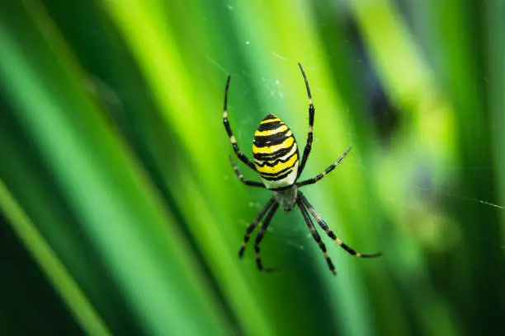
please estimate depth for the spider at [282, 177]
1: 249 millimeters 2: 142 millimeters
2: 142 millimeters
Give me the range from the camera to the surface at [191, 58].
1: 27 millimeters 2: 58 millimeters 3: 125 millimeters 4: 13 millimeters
3: 125 millimeters
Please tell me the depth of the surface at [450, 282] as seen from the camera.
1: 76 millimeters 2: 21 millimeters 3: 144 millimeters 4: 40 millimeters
3: 144 millimeters
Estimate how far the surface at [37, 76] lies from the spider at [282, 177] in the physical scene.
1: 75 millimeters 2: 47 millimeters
2: 47 millimeters
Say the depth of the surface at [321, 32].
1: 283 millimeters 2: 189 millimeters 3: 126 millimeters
3: 126 millimeters
